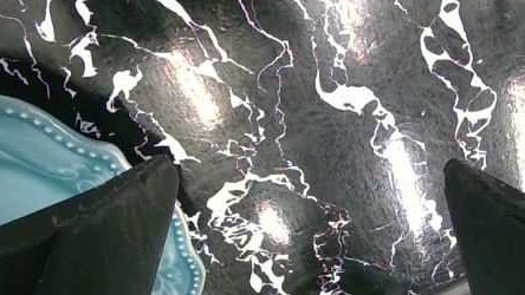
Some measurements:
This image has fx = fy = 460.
What's the horizontal offset of the teal plate at pixel (11, 162) from the tool tip in this view, in cm? Positive means right.
=> -12.1
Measured only along the gripper's pointing direction, how far away from the fingertips is the teal plate at pixel (11, 162), in cm?
=> 1.9
